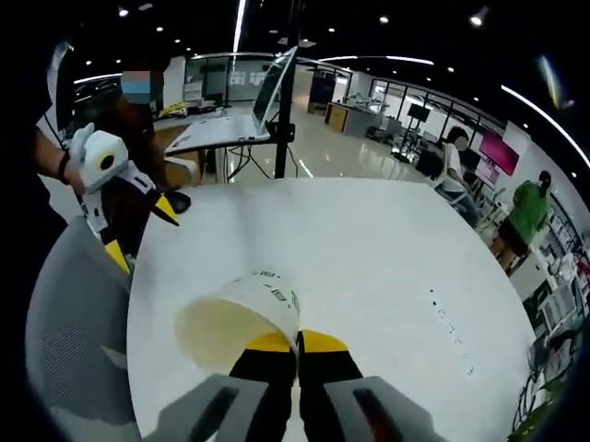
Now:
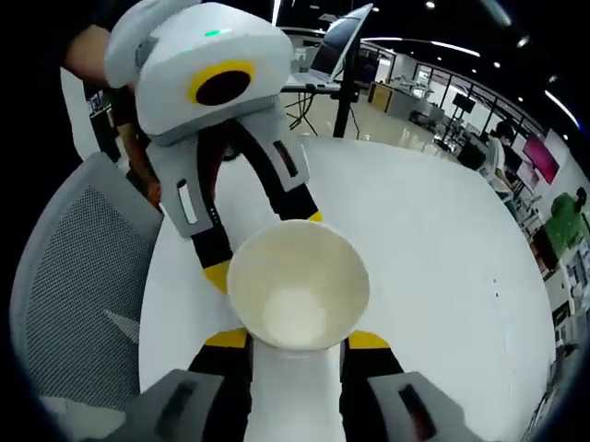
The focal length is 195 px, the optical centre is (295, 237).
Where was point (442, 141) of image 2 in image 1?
[399, 153]
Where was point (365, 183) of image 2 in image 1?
[293, 224]
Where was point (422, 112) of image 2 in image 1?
[379, 127]
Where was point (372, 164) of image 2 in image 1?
[304, 202]
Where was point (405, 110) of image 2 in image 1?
[361, 128]
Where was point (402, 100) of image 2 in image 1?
[358, 118]
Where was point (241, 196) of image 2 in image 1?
[190, 248]
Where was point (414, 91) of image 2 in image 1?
[370, 107]
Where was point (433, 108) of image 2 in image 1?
[390, 121]
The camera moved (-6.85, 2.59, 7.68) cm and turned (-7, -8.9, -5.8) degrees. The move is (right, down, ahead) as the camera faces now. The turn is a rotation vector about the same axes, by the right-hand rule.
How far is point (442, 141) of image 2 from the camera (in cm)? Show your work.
Same point in image 1: (399, 153)
Lens distortion: too large to triangulate
Depth ≈ 284.6 cm
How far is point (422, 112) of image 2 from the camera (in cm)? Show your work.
Same point in image 1: (379, 127)
Lens distortion: too large to triangulate
Depth ≈ 324.8 cm
